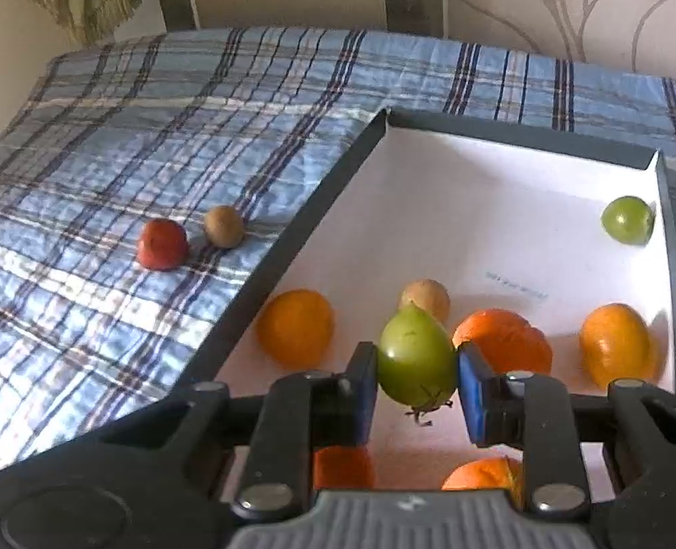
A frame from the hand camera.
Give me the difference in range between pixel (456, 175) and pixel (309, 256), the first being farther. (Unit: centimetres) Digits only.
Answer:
5.2
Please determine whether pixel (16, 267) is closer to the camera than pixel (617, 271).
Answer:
No
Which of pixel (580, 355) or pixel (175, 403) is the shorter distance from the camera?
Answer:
pixel (175, 403)
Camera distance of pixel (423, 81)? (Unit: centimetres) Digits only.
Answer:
39.4
